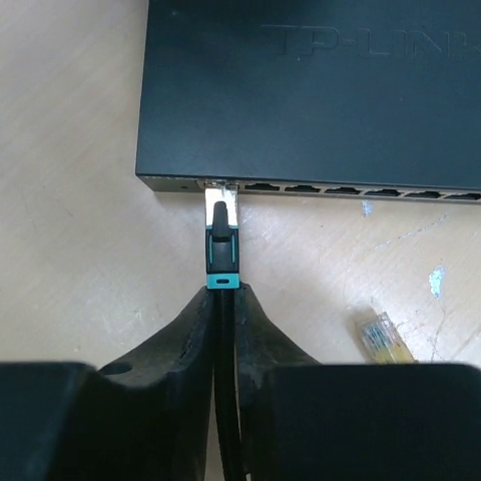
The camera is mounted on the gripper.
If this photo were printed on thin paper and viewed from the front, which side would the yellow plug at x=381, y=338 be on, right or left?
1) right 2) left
1) right
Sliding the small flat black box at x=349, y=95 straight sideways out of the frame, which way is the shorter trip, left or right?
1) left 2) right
2) right
